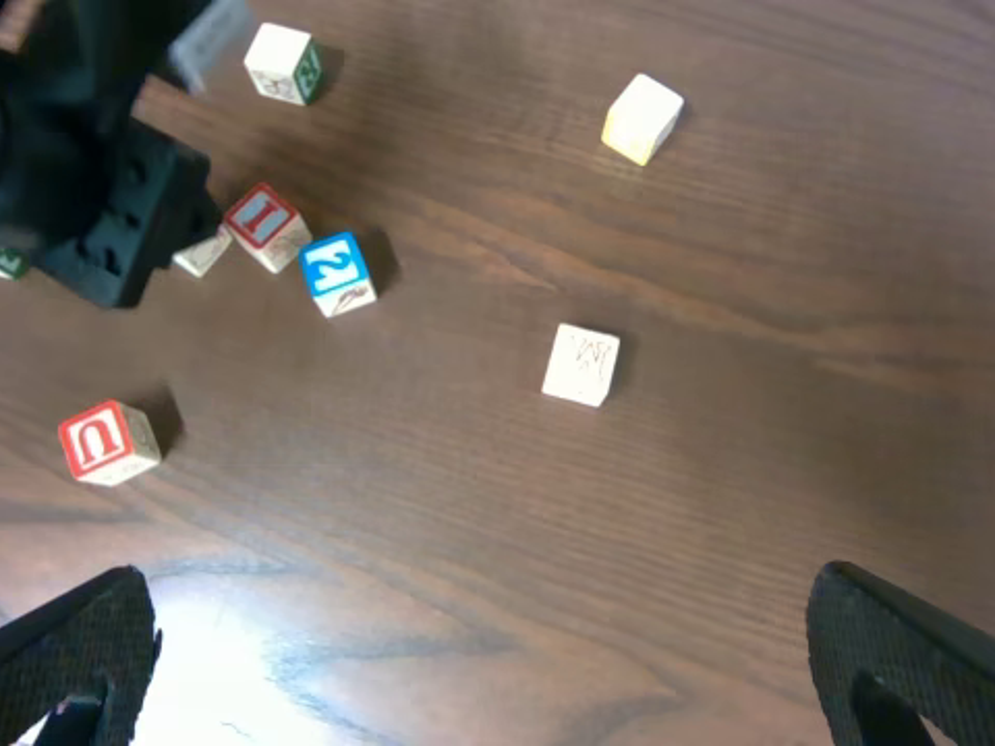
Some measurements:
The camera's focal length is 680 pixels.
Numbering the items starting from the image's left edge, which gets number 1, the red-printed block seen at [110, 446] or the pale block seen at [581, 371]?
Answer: The red-printed block
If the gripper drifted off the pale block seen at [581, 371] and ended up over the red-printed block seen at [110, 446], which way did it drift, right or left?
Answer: Left
